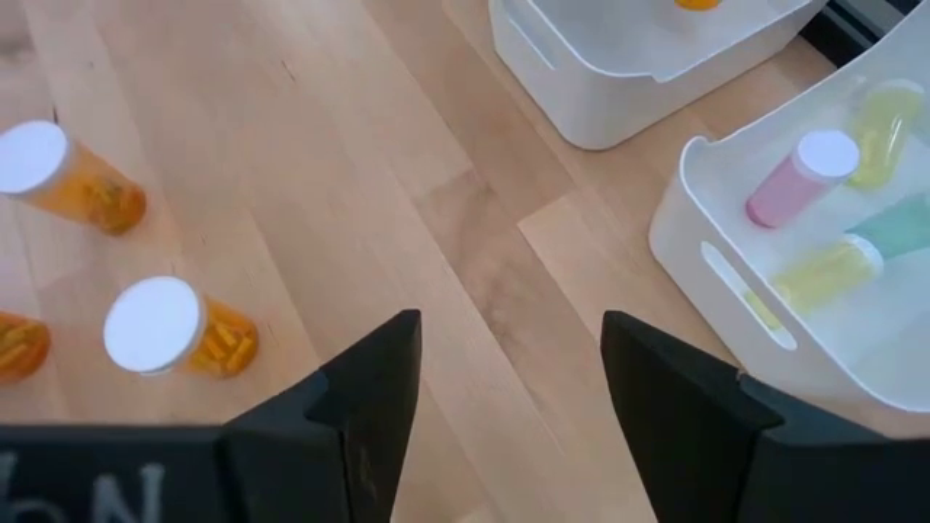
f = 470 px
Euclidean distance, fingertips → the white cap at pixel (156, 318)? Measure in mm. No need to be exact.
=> The gap is 190 mm.
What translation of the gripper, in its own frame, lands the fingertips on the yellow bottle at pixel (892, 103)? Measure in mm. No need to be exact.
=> 242 mm to the right, 46 mm up and 197 mm forward.
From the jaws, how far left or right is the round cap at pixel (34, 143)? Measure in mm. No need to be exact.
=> 254 mm to the left or so.
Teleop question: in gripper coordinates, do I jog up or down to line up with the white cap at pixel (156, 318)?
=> Go down.
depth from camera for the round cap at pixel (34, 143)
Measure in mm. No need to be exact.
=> 264 mm or so.
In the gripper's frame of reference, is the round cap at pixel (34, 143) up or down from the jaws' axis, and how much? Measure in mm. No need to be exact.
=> It's 26 mm up.
